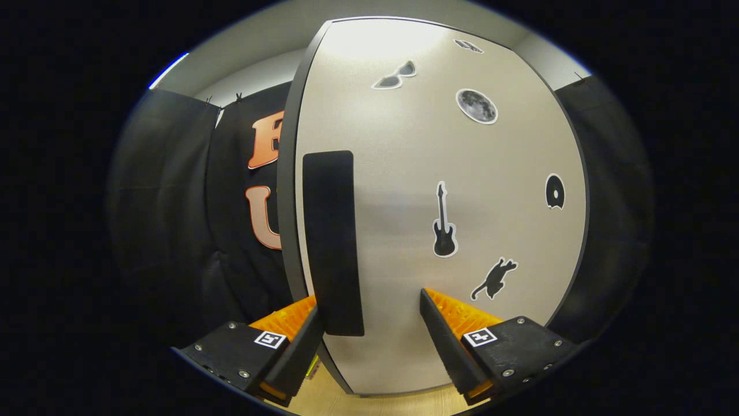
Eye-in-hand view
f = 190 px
What is the depth value of the point at x=272, y=254? Answer: Approximately 67.4 centimeters
What is the depth value of the point at x=222, y=253? Answer: Approximately 64.3 centimeters
What is the depth value of the point at x=257, y=118? Answer: Approximately 66.0 centimeters
What is the depth value of the point at x=225, y=241? Answer: Approximately 65.6 centimeters
What is the depth value of the point at x=284, y=84? Answer: Approximately 65.9 centimeters
What is the depth value of the point at x=269, y=223? Answer: Approximately 66.6 centimeters
50 centimeters — is the point at x=253, y=302 closer than that to the camera? Answer: No
